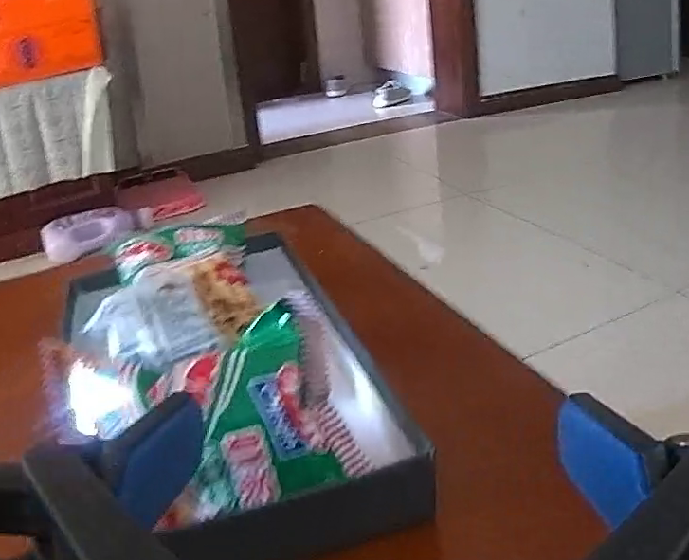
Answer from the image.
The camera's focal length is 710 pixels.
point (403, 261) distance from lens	1.70 metres
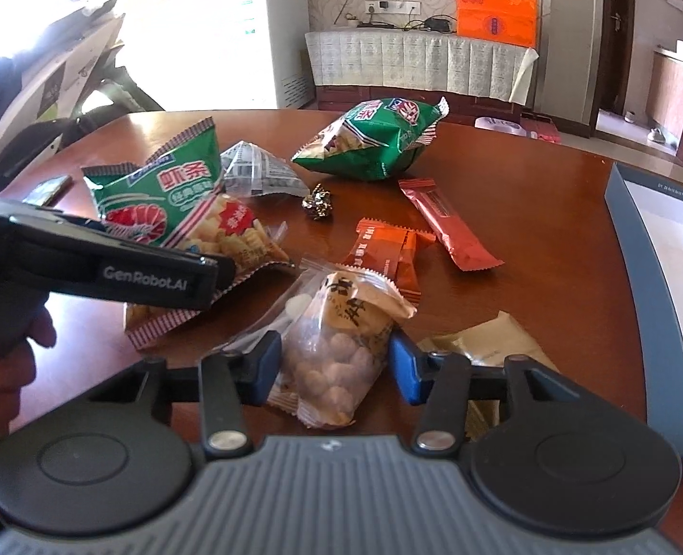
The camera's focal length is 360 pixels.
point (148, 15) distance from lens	1.55 metres
